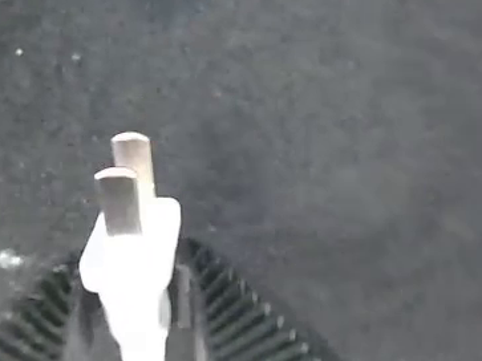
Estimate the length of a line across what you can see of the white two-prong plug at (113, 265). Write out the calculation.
Actual size ≈ 1.8 cm
Opposite edges: (81, 262), (172, 271)
Size in the image = √((172 − 81)² + (271 − 262)²) = 91 px
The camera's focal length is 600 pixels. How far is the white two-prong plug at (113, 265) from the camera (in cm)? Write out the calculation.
Depth = focal length × actual size ÷ size in the image = 600 × 1.8 ÷ 91 = 11.9 cm
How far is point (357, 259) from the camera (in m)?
0.144
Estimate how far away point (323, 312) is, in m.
0.150
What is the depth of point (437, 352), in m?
0.156
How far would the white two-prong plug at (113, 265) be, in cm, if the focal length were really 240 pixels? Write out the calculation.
Depth = focal length × actual size ÷ size in the image = 240 × 1.8 ÷ 91 = 4.7 cm
